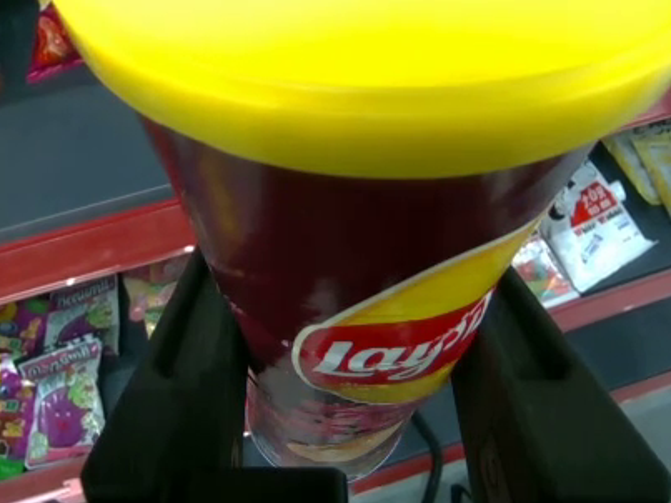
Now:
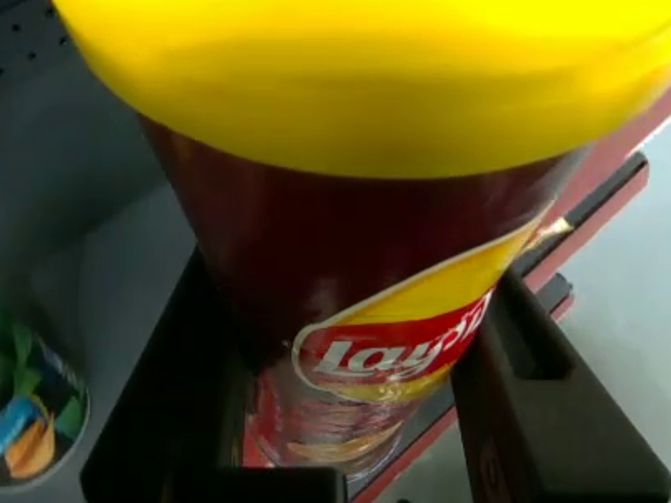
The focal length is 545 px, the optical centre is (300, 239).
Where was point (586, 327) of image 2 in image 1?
out of view
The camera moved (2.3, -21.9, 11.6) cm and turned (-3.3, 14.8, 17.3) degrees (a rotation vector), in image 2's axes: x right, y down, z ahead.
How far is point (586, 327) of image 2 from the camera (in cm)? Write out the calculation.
Match in image 1: out of view, so can't triangulate
Depth ≈ 128.4 cm
